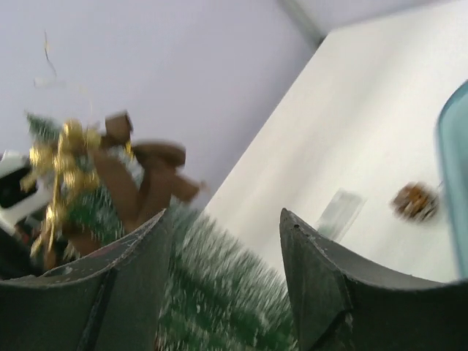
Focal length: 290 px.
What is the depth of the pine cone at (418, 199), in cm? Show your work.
Actual size ≈ 4.2 cm
Endpoints: (406, 219), (427, 187)
Apparent size = √((427 − 406)² + (219 − 187)²) = 38 px
Distance from the camera = focal length × actual size ÷ apparent size = 290 × 4.2 ÷ 38 = 32.1 cm
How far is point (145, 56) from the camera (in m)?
0.645
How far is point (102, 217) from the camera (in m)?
0.209
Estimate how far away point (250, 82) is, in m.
0.764
